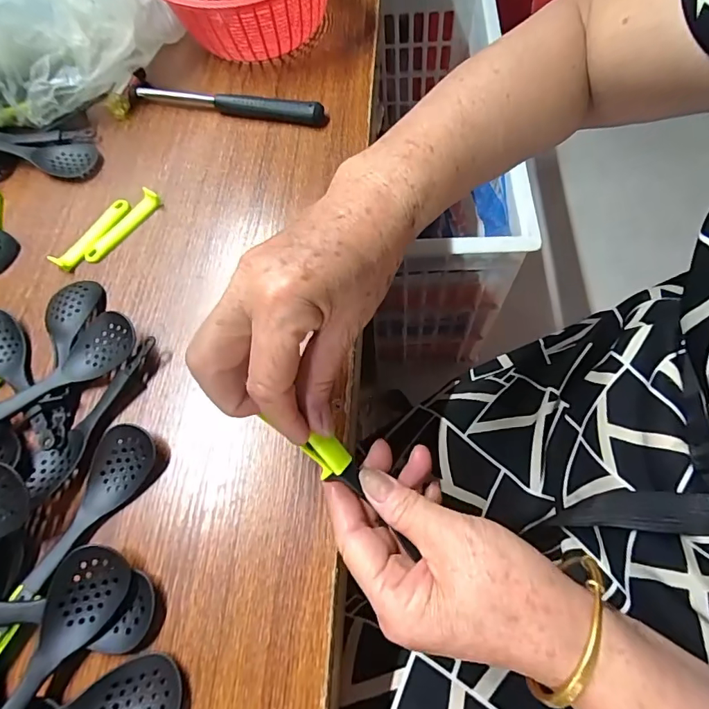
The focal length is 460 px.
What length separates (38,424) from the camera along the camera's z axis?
327 millimetres

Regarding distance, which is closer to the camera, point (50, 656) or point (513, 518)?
point (50, 656)

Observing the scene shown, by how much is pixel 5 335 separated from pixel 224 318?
245 mm

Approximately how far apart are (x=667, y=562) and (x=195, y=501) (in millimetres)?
307

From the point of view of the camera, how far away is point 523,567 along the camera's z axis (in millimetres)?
222

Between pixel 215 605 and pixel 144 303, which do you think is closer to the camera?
pixel 215 605

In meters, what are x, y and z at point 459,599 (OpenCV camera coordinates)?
(0.049, 0.111, 0.222)

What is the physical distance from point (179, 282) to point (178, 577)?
0.21m

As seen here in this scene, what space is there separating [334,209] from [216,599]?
235mm

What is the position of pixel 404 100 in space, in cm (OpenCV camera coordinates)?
(11.6, -59.3, 100.9)

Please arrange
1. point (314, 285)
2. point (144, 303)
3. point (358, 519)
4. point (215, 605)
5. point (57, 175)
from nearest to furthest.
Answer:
point (314, 285) → point (358, 519) → point (215, 605) → point (144, 303) → point (57, 175)

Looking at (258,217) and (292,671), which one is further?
(258,217)

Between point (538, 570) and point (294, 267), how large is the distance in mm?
182

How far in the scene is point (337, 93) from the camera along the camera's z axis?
0.43 metres

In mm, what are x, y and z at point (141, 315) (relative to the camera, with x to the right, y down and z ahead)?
(-163, -32, 362)

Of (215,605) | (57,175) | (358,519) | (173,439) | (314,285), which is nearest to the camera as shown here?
(314,285)

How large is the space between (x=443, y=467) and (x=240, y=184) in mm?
320

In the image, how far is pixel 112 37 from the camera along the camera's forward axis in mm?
412

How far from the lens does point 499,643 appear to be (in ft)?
0.71

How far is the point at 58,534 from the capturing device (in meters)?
0.31

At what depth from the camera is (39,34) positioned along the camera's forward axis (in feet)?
1.35

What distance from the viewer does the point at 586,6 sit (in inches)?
10.63

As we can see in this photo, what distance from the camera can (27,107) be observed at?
41.2 cm
